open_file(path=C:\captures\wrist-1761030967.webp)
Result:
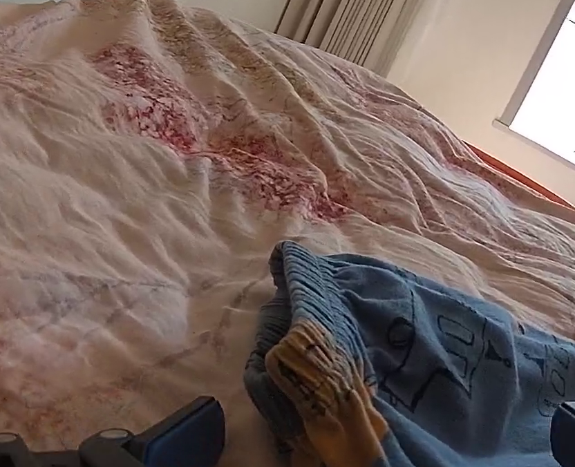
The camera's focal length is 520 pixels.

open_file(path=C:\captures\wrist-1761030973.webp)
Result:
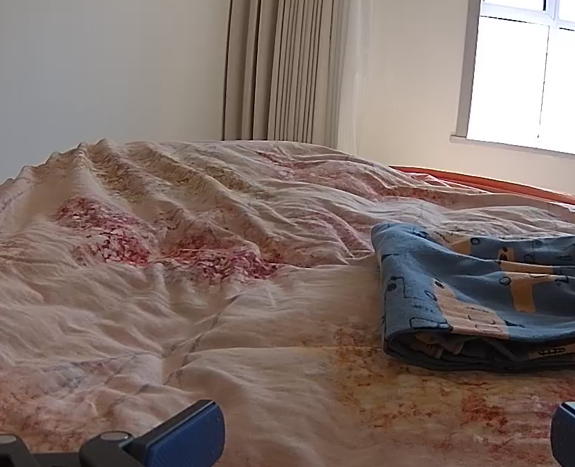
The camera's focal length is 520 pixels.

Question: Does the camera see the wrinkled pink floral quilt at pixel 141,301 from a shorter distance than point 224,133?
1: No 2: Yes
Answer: 2

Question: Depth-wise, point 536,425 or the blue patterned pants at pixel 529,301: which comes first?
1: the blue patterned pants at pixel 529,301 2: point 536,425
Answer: 2

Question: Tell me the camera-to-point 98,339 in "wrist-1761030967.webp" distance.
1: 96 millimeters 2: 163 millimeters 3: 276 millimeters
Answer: 2

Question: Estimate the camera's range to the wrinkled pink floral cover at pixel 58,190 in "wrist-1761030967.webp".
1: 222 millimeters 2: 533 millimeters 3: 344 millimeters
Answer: 1

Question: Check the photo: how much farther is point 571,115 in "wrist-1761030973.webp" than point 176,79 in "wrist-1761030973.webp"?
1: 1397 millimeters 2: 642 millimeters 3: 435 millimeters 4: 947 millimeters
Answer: 2

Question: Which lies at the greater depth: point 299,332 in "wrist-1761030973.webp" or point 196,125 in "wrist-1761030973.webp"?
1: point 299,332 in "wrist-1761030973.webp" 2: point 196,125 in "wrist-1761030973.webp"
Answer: 2

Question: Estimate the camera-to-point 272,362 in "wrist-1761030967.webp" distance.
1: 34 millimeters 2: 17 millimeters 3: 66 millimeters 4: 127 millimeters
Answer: 4

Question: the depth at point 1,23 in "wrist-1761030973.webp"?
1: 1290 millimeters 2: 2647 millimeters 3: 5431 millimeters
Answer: 1

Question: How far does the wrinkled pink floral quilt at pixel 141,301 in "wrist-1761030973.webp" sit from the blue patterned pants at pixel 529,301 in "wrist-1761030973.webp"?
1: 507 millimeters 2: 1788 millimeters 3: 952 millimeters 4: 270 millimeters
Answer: 4

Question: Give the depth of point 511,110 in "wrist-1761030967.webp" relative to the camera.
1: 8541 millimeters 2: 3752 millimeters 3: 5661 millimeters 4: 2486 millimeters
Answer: 4

